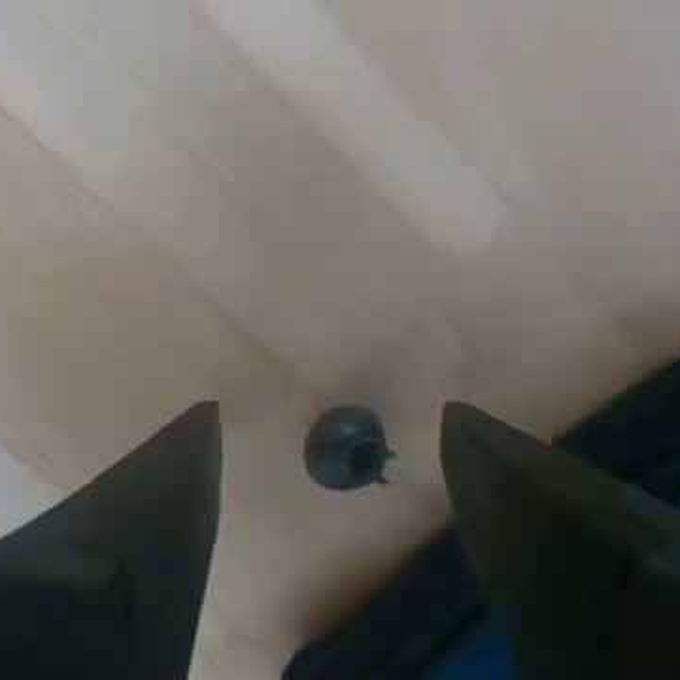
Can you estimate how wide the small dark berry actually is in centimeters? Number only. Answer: 1.4
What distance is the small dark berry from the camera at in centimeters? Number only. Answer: 10.4
